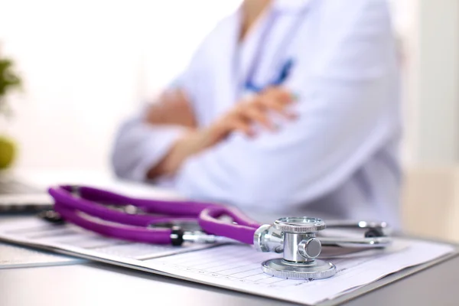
the purple stethoscope tubing near (146, 220) depth = 61.4 cm.
larger camera distance pixel (97, 212) or the stethoscope chest piece near (300, 251) = Pixel (97, 212).
depth at the stethoscope near (209, 228) = 57.0 cm.
pixel (30, 210) depth estimate = 75.8 cm.
camera range to pixel (73, 213) = 63.6 cm.
pixel (139, 221) camera range = 61.5 cm.
